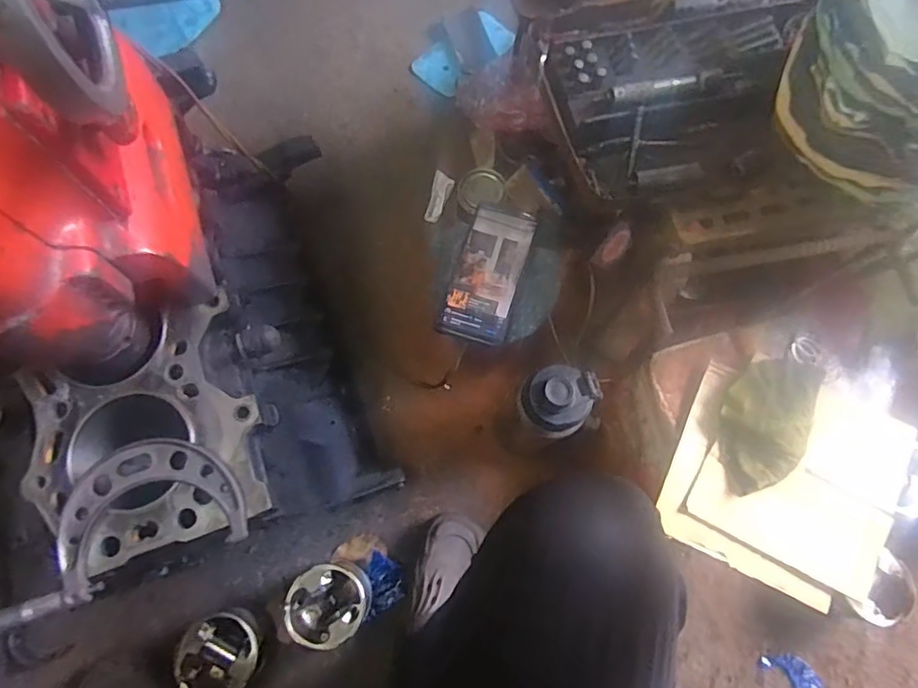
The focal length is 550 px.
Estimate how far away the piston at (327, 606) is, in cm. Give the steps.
Endpoints: (326, 563), (326, 651)
Physical size ≈ 10.9 cm
Apparent size = 651 - 563 = 88 px
Depth = focal length · physical size / apparent size = 550 · 10.9 / 88 = 68.1 cm
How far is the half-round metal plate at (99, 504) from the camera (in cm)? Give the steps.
Endpoints: (57, 552), (238, 481)
Physical size ≈ 15.1 cm
Apparent size = √((238 - 57)² + (552 - 481)²) = 194 px
Depth = focal length · physical size / apparent size = 550 · 15.1 / 194 = 42.8 cm
